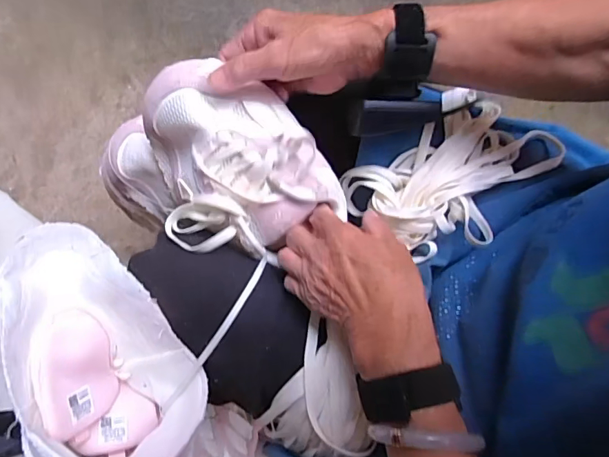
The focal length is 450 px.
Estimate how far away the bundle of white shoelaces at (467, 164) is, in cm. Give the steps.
Edge pixels: (539, 129), (418, 263)
Actual span ≈ 16.7 cm
Span in pixels = √((539 - 418)² + (263 - 129)²) = 181 px
Distance from the camera = focal length · actual span / span in pixels = 450 · 16.7 / 181 = 41.5 cm
